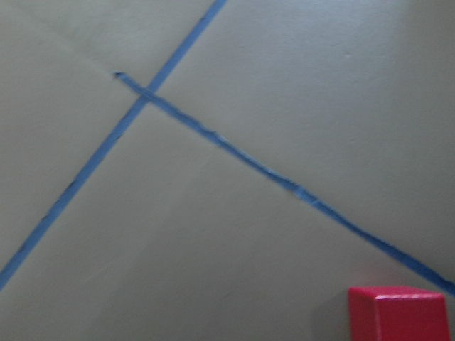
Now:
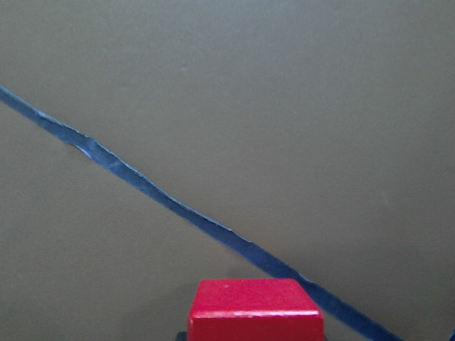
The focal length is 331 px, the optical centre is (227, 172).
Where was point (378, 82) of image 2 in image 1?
out of view
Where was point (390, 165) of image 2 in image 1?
out of view
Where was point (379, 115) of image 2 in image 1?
out of view
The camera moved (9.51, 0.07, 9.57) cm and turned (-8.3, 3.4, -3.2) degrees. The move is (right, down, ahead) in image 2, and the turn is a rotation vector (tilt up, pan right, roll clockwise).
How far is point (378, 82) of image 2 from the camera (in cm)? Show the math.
Match in image 1: out of view, so can't triangulate
Depth ≈ 20.0 cm
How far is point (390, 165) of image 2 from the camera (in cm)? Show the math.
Match in image 1: out of view, so can't triangulate
Depth ≈ 19.5 cm
